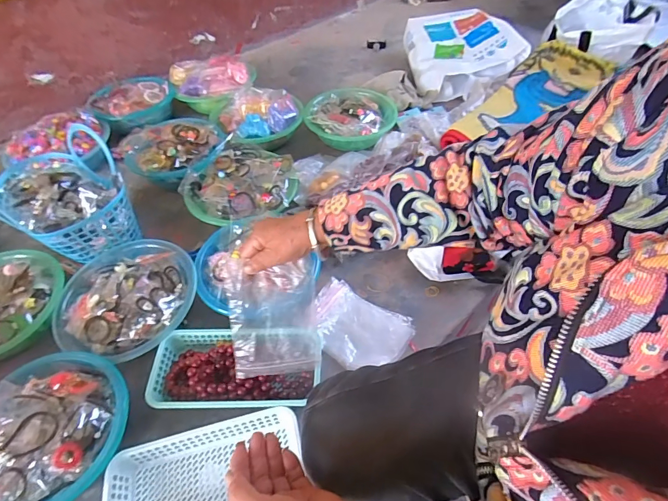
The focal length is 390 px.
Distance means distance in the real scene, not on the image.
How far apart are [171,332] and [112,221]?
9.86 inches

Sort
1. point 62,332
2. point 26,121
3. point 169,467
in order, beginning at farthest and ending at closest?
point 26,121, point 62,332, point 169,467

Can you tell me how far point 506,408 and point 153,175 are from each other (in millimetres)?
882

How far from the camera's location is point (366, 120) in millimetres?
1050

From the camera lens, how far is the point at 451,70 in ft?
3.80

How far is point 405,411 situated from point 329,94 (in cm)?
93.2

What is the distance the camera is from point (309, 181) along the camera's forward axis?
937mm

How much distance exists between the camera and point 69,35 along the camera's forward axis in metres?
1.10

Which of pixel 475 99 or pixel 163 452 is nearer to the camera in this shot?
pixel 163 452

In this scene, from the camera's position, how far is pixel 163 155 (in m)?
0.92

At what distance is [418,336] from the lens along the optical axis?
0.69 m

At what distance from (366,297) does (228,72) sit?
0.78 metres

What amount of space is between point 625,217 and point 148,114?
1.16 meters

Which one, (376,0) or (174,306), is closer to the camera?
(174,306)

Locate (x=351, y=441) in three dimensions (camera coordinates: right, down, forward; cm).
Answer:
(1.7, 18.4, 36.5)

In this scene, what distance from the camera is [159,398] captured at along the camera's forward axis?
60.9cm

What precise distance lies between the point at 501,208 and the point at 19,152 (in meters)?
1.11

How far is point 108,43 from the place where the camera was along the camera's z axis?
3.866 feet

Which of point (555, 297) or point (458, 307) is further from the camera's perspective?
point (458, 307)

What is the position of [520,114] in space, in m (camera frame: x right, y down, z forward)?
(0.483, -0.348, 1.000)

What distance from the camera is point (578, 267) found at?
0.23 m

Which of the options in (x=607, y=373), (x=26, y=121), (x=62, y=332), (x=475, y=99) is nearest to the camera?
(x=607, y=373)

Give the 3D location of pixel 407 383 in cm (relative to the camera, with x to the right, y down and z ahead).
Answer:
(7.8, 13.9, 39.7)
